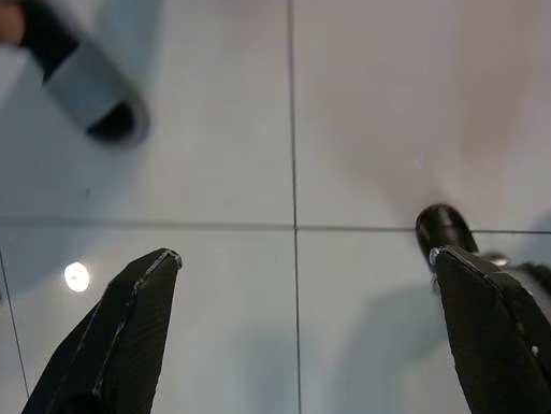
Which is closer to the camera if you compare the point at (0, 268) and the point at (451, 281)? The point at (451, 281)
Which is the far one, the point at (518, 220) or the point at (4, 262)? The point at (4, 262)
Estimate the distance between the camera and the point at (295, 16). 61.7 cm
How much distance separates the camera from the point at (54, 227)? 82.7 cm
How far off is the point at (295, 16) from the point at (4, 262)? 71.5 cm
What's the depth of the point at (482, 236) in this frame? 60.3 cm
